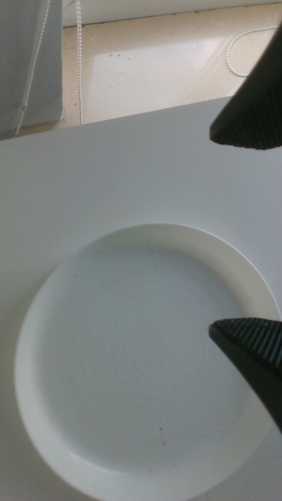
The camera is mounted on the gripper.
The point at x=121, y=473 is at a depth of 24.0 cm.
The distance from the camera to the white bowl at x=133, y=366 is 25.1 cm.
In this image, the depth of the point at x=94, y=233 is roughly 25.2 cm.
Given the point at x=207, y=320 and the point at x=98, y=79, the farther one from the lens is the point at x=98, y=79.
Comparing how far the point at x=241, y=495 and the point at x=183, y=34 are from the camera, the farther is the point at x=183, y=34.
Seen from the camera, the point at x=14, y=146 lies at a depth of 24.7 cm.
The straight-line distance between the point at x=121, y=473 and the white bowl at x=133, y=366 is 6.9 cm.
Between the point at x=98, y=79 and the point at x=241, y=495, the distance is 90.0 cm.
